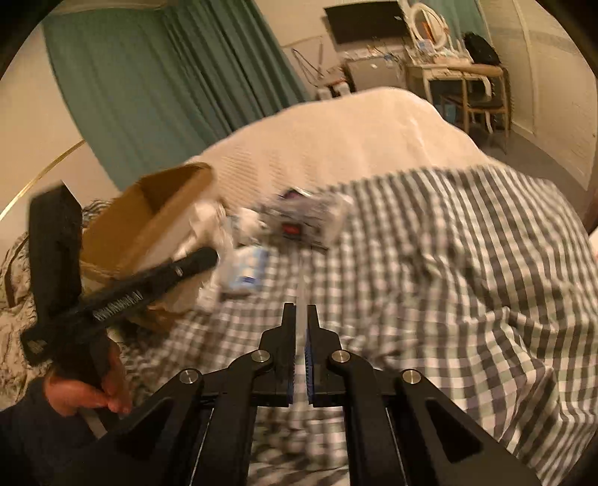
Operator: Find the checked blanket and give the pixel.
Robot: [467, 280]
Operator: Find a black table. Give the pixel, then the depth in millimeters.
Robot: I can't find the black table in this picture.
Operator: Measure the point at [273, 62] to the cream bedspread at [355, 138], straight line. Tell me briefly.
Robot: Best guess: 1909 millimetres.
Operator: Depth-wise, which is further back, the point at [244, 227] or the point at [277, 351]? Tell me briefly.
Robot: The point at [244, 227], it's more distant.
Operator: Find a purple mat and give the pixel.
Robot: I don't see the purple mat anywhere in the frame.
